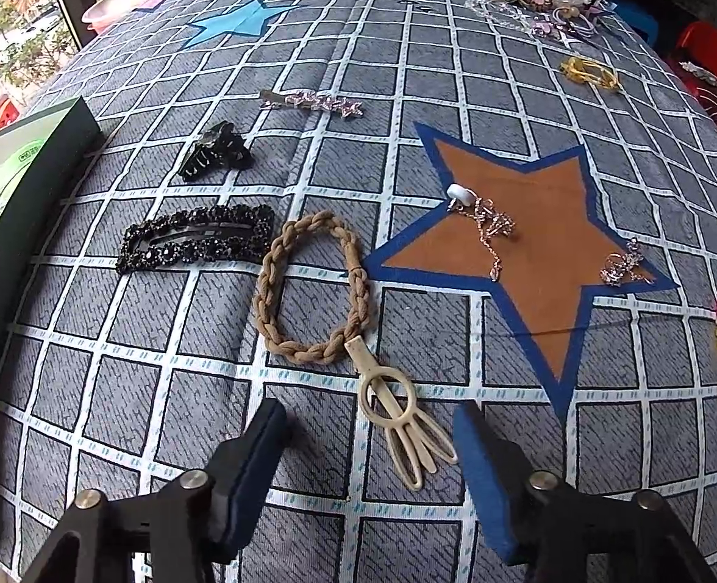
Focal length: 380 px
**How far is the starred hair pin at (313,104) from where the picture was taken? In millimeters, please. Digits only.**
203

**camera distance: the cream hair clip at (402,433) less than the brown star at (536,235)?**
yes

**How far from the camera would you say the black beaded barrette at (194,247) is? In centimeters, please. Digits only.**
15.2

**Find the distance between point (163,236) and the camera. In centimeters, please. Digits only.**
16.1

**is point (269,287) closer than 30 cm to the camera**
yes

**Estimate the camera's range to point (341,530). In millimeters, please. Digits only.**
107

